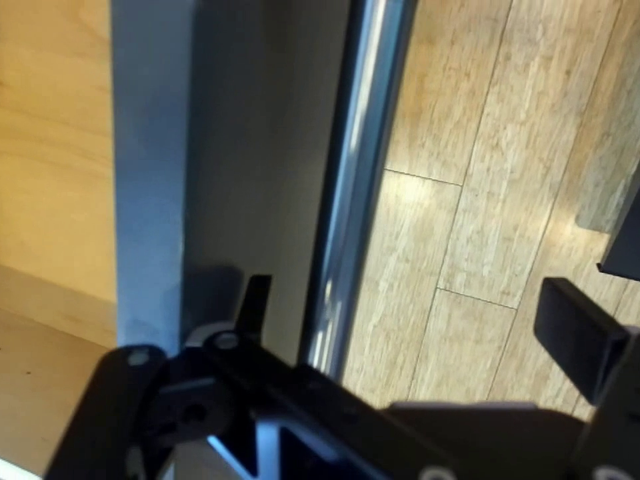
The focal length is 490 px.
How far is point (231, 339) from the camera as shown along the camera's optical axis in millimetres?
116

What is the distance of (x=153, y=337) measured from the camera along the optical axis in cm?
12.7

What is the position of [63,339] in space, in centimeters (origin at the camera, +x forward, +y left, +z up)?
(30.7, 16.3, -6.3)

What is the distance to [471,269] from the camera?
822 mm

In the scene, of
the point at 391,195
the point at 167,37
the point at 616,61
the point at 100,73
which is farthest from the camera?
the point at 391,195

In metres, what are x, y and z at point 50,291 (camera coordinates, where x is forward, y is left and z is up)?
(0.313, 0.175, -0.033)

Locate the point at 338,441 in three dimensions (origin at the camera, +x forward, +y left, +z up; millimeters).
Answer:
(78, -3, -32)

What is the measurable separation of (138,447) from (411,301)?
813 millimetres

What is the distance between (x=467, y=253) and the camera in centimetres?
81.6

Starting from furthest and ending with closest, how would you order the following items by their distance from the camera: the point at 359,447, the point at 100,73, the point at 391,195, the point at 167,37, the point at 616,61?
the point at 391,195
the point at 616,61
the point at 100,73
the point at 167,37
the point at 359,447

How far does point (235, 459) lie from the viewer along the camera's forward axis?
10.8 cm

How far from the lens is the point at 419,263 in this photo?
0.848 m

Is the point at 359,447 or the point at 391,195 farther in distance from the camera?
the point at 391,195

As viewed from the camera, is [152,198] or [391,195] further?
[391,195]

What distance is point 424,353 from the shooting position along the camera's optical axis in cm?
89.7

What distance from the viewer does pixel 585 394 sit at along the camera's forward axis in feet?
0.439

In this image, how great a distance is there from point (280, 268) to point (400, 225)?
0.678 meters

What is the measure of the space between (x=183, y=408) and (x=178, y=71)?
2.96 inches

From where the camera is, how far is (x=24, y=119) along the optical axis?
0.282 m

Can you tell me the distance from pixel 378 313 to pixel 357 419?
0.831 meters

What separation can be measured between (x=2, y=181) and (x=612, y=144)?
0.738m

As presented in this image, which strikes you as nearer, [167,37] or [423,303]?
[167,37]

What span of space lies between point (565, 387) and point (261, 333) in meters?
0.857
